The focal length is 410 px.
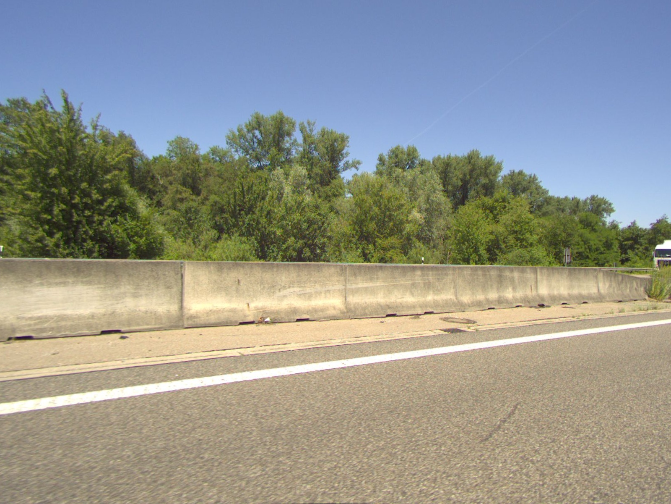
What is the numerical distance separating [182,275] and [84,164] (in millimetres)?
21112

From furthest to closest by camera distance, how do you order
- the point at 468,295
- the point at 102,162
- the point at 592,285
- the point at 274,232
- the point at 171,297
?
1. the point at 274,232
2. the point at 102,162
3. the point at 592,285
4. the point at 468,295
5. the point at 171,297

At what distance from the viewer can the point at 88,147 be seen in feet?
79.7

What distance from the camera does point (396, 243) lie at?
1669 inches

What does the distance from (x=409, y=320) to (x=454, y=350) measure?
102 inches

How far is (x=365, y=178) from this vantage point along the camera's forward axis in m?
43.4

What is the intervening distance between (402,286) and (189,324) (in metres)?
5.09

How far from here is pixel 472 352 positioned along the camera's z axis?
20.8ft

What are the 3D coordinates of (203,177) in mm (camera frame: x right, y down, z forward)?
(-24779, -13492, 76990)

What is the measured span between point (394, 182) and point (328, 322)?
149 ft

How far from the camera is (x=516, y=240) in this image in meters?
48.0

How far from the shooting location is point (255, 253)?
108 ft

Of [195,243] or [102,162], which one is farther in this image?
[195,243]

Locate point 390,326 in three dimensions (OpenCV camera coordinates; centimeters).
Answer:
(109, 142, 822)

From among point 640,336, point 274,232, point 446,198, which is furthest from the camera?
point 446,198

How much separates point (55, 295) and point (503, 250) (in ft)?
152

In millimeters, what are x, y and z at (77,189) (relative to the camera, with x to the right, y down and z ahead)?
(-16694, -3881, 26448)

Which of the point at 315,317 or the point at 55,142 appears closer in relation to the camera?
the point at 315,317

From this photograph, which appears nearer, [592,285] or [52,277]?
[52,277]

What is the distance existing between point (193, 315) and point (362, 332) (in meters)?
3.07

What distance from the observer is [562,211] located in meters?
55.0

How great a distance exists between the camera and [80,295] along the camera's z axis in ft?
21.6

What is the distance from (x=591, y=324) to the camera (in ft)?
30.3
